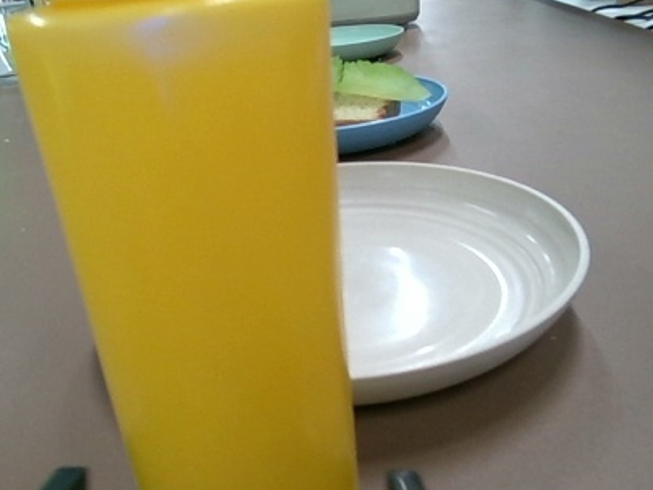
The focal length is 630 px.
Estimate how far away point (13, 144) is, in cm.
59.9
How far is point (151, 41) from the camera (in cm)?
7.5
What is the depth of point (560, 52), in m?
0.731
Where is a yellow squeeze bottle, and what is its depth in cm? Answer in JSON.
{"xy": [173, 52], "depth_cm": 7.6}
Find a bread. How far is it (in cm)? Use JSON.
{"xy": [353, 109], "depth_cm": 48.1}
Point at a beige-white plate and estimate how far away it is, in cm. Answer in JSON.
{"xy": [464, 262], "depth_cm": 27.4}
